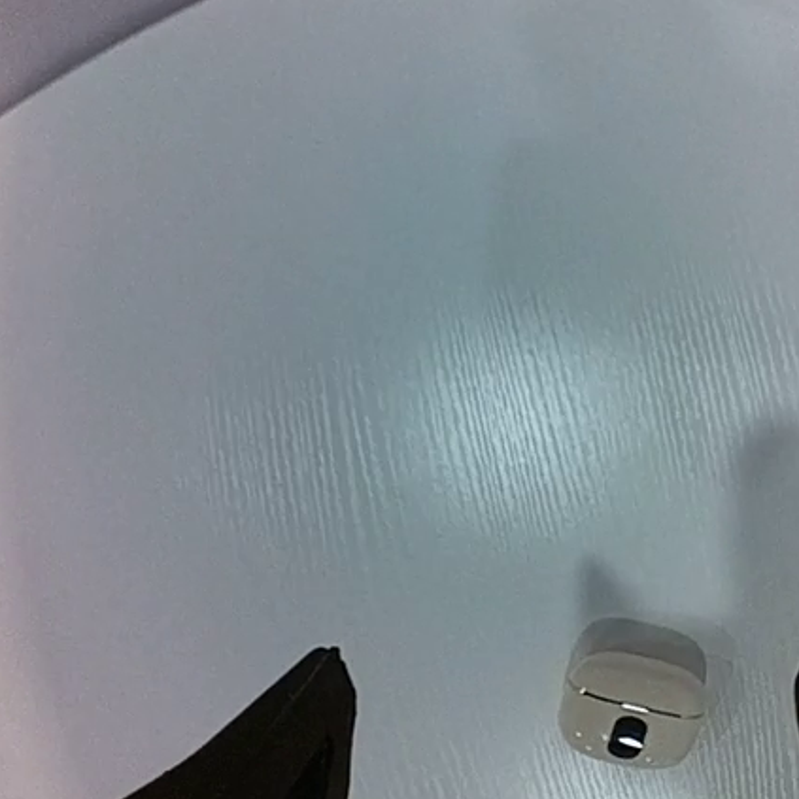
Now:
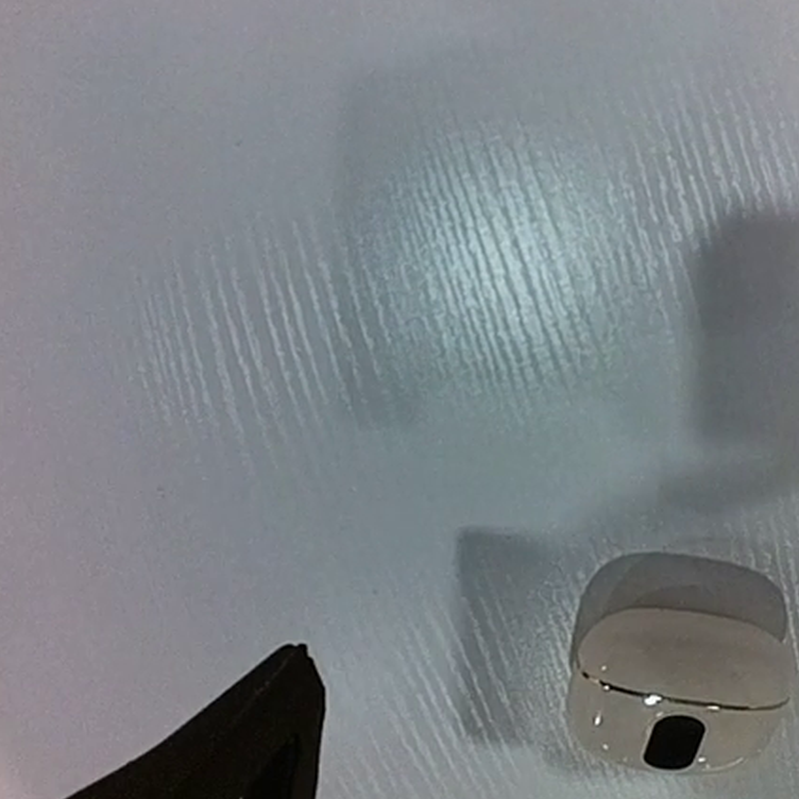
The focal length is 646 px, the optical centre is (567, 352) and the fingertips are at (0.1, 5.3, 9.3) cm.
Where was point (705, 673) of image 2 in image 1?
[652, 692]
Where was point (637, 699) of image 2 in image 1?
[606, 704]
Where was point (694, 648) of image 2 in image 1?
[646, 678]
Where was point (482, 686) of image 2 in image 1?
[486, 700]
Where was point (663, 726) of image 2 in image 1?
[621, 724]
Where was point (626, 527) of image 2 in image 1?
[607, 602]
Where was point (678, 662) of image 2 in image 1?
[635, 685]
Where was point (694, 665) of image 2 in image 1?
[645, 687]
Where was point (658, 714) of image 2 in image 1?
[618, 715]
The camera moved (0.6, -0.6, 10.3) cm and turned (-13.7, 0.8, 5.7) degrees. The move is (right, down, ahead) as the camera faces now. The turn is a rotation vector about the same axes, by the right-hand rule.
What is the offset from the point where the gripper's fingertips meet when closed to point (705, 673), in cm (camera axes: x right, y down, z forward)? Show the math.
Same point in image 1: (652, 692)
Lens distortion: too large to triangulate
Depth ~ 13.2 cm
Right of the camera ~ 3.1 cm
Down from the camera ~ 7.3 cm
From the fingertips = (right, down, depth) - fingertips = (3.1, 7.3, 13.2) - (0.1, 5.3, 9.3) = (3.0, 2.0, 3.9) cm
Between the fingers? no
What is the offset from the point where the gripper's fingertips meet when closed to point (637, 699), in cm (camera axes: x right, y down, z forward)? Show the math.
Same point in image 1: (606, 704)
Lens distortion: too large to triangulate
Depth ~ 13.2 cm
Right of the camera ~ 1.6 cm
Down from the camera ~ 7.9 cm
From the fingertips = (right, down, depth) - fingertips = (1.6, 7.9, 13.2) - (0.1, 5.3, 9.3) = (1.5, 2.6, 3.9) cm
Between the fingers? no
